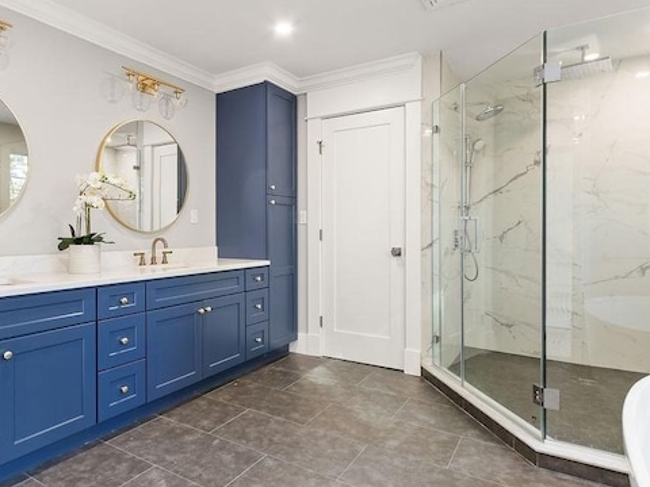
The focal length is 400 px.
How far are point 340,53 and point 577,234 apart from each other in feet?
7.35

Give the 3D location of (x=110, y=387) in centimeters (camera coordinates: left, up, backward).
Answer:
(118, -79, -211)

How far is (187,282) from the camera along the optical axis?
2602mm

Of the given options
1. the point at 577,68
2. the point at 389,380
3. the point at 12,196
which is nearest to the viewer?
the point at 12,196

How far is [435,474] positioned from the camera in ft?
6.40

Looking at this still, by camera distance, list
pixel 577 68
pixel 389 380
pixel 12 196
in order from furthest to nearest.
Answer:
pixel 389 380, pixel 577 68, pixel 12 196

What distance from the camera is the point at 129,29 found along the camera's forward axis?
8.51 feet

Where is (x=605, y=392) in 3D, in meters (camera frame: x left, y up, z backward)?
(-1.80, -0.97, -2.82)

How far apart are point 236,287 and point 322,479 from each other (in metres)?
1.56

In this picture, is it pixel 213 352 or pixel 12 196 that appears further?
pixel 213 352

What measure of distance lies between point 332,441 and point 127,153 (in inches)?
93.0

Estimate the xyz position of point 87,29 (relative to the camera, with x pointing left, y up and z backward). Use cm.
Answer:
(154, 139, -246)

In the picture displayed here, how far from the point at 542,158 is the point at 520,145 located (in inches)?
31.3

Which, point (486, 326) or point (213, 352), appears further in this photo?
point (486, 326)

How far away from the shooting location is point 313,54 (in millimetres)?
3165

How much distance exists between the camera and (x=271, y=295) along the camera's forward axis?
11.4 ft

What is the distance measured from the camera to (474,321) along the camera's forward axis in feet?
10.8

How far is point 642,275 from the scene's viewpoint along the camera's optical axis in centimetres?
304

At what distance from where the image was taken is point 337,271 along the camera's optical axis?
3.64m

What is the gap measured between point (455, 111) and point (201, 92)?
2125 millimetres

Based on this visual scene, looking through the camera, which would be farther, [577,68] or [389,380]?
[389,380]

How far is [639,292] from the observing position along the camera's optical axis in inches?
120

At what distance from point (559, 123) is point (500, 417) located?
2151 millimetres
